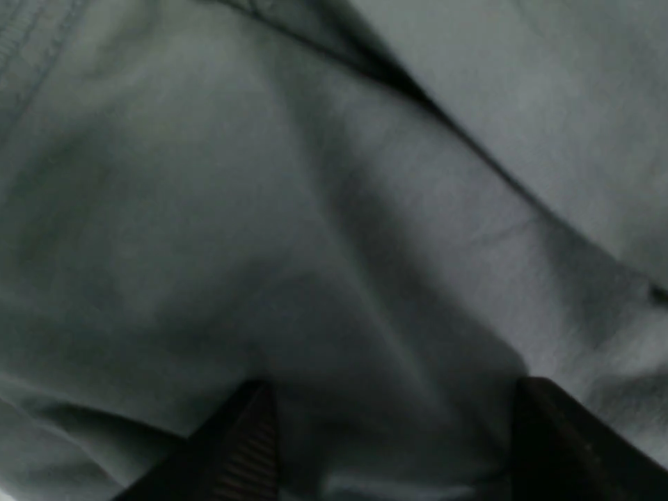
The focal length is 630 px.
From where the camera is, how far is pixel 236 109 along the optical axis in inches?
4.51

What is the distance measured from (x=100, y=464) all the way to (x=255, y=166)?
0.063 m

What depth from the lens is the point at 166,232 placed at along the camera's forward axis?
11.6 cm

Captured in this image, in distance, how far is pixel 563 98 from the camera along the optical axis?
0.347ft

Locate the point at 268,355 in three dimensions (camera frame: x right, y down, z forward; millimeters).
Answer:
(-12, 19, 116)

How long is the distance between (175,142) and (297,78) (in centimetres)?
2.5

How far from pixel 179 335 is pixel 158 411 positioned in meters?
0.015

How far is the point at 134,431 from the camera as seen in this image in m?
0.122

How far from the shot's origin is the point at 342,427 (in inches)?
4.59

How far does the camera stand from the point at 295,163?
0.372ft

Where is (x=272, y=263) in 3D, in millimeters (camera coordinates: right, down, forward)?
(-11, 2, 114)

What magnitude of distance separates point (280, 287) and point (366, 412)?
0.091ft

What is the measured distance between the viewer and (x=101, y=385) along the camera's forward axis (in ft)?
0.391

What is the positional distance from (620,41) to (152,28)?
0.082 metres

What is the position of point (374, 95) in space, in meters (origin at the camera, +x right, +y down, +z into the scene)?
(0.007, -0.027, 0.112)

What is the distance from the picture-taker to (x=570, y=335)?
11.1 cm

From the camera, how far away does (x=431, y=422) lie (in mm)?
114
